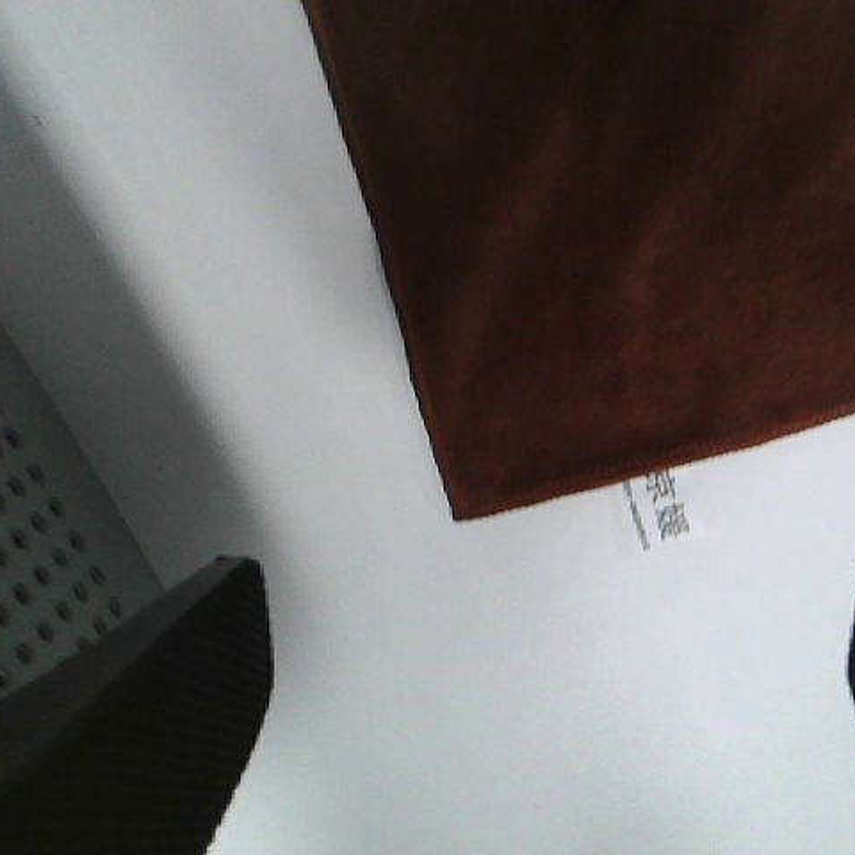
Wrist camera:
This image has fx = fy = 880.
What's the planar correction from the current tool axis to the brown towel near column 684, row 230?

Slide 0.040 m right and 0.023 m up.

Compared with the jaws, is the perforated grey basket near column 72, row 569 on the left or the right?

Left, as far as I can tell.

